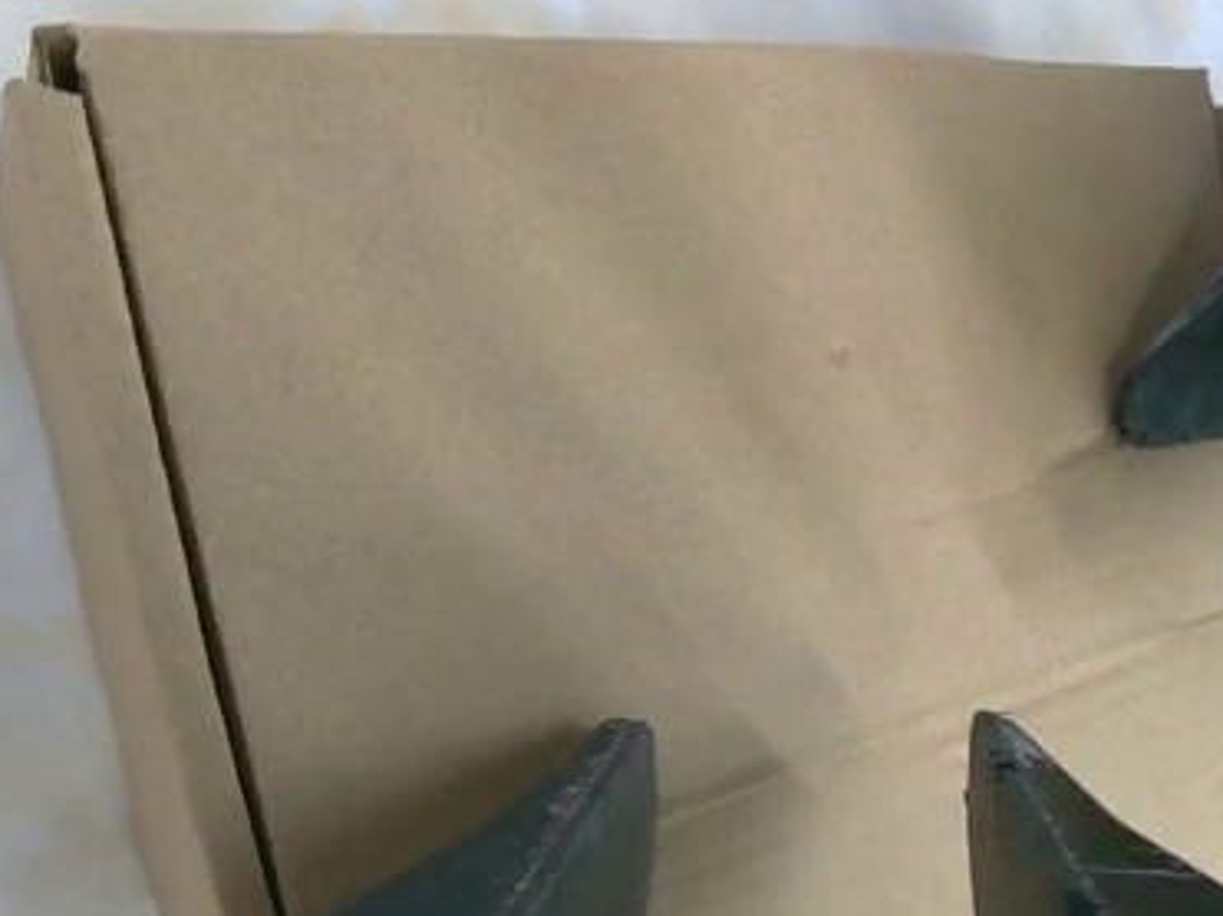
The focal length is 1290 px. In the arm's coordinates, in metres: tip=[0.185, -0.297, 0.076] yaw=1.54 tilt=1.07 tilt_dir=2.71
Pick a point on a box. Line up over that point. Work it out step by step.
Box: pixel (509, 393)
Spot straight below the gripper: (748, 746)
Error right in the picture: about -0.031 m
Error up in the picture: about 0.040 m
Picture right, in the arm's axes = (cos(yaw), sin(yaw)) = (cos(1.54), sin(1.54)) = (0.031, 1.000)
Picture up, in the arm's axes = (-sin(yaw), cos(yaw)) = (-1.000, 0.031)
Move = error right * picture right + error up * picture up = -0.031 * (0.031, 1.000) + 0.040 * (-1.000, 0.031) = (-0.041, -0.030) m
Goal = tip + move = (0.185, -0.297) + (-0.041, -0.030) = (0.144, -0.327) m
Length of the move = sqrt((-0.041)^2 + (-0.030)^2) = 0.051 m
Lined up before the move (within 0.02 m)? 0.051 >= 0.02, so no
